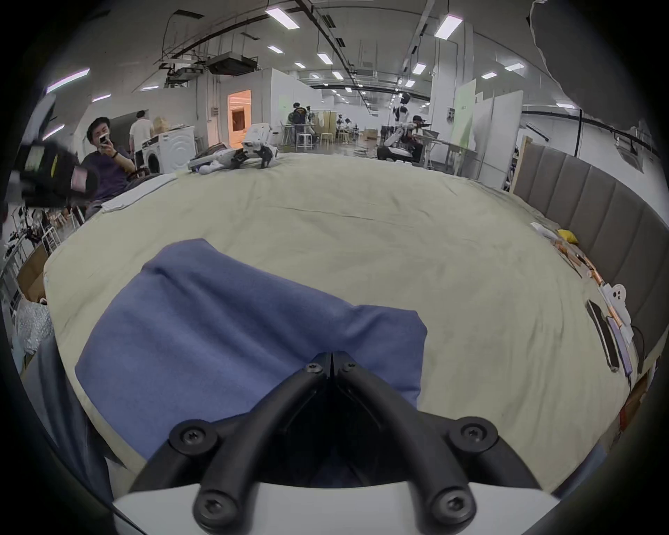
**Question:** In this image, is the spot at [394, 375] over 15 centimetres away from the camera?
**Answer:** no

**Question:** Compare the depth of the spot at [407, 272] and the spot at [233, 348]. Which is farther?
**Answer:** the spot at [407, 272]

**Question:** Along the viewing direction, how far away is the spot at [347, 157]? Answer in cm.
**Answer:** 83.3 centimetres

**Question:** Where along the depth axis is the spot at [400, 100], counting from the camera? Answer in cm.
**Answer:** 269.9 centimetres

